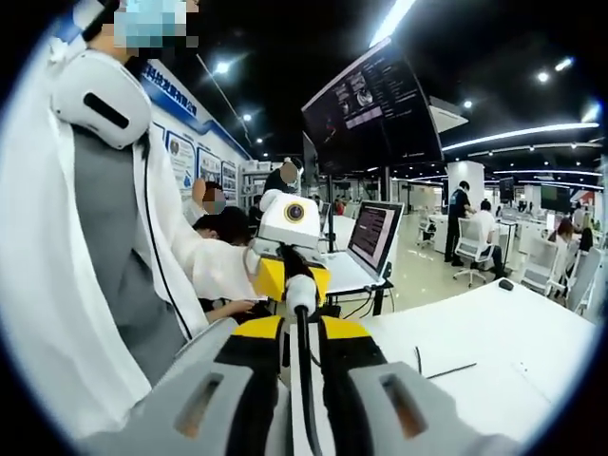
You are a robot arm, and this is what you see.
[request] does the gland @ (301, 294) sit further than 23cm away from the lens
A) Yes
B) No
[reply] B) No
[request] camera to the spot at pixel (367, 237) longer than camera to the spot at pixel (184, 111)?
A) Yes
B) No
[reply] B) No
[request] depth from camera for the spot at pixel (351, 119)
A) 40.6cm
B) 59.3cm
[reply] B) 59.3cm
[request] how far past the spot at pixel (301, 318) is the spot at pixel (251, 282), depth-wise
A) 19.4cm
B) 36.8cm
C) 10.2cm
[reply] A) 19.4cm
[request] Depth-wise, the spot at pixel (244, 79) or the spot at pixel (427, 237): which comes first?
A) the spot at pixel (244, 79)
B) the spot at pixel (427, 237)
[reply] A) the spot at pixel (244, 79)
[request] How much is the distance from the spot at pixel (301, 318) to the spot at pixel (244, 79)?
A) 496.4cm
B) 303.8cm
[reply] B) 303.8cm
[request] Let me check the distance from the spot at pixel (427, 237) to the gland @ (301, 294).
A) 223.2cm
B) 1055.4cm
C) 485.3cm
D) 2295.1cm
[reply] C) 485.3cm
